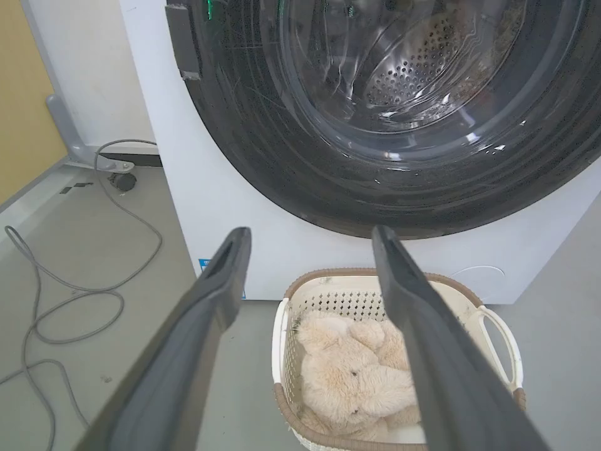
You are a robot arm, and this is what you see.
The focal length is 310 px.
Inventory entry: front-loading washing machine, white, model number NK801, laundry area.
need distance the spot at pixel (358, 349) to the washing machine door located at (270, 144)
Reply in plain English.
The vector from the spot at pixel (358, 349) to the washing machine door located at (270, 144) has a length of 291 millimetres.
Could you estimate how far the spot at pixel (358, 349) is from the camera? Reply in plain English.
The spot at pixel (358, 349) is at a depth of 414 millimetres.
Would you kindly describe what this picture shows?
Two dark gripper fingers reach toward a cream basket holding a fluffy beige plush item, in front of a white front-loading washing machine, with a grey cable on the floor to the left.
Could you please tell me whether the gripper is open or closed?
It is open.
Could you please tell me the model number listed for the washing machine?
The model number listed is NK801.
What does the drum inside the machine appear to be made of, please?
The drum appears to be made of perforated metal.
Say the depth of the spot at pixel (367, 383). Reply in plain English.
The camera is separated from the spot at pixel (367, 383) by 374 millimetres.
